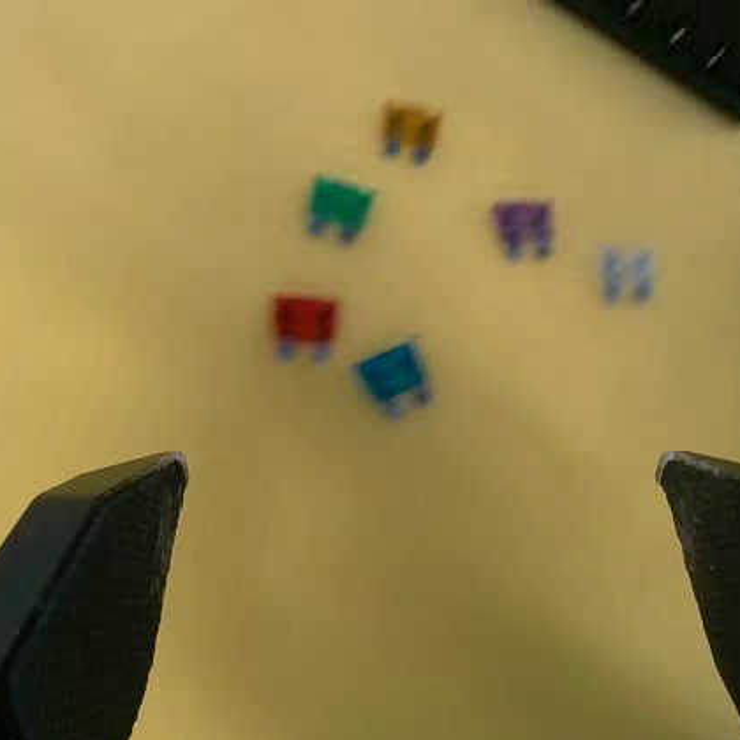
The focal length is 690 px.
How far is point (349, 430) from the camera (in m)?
0.187
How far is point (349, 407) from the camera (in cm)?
19.0
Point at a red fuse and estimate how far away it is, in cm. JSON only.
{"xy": [305, 318], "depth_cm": 19.3}
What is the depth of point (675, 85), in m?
0.248
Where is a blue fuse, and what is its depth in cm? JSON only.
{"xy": [395, 377], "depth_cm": 19.3}
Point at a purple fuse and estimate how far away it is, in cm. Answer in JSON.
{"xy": [524, 221], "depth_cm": 21.3}
